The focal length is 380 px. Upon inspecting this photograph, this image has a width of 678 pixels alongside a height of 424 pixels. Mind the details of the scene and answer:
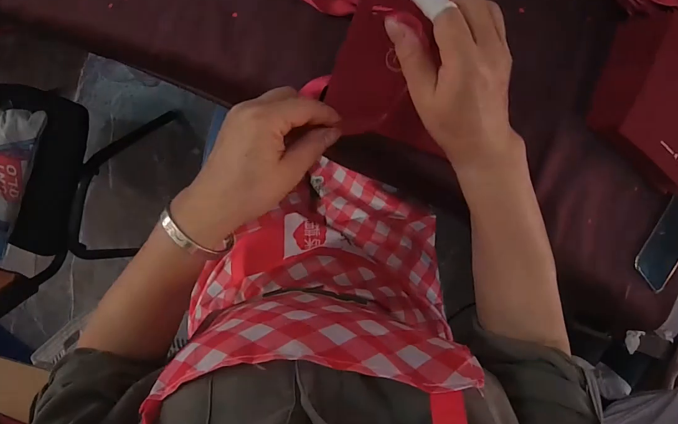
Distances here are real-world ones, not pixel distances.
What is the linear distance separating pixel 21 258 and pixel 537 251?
5.510ft

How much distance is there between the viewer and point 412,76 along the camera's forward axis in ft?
0.81

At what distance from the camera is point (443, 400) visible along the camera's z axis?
0.18 meters

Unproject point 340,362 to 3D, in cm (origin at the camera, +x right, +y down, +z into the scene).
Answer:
(0.1, 7.8, 18.9)

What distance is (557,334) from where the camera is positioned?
0.28 meters

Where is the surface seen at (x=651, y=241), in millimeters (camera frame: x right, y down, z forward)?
(373, 23, 340)

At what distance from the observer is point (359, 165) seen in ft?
1.36

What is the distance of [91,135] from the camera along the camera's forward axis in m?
1.09

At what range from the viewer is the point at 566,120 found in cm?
32.7

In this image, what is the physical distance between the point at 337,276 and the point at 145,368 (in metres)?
0.22

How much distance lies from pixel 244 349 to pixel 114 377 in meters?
0.12

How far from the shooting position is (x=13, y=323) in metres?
1.23

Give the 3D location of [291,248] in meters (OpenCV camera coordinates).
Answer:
(-0.057, 0.043, 0.455)

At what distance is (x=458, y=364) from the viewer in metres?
0.21

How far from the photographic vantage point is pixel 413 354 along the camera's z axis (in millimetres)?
217
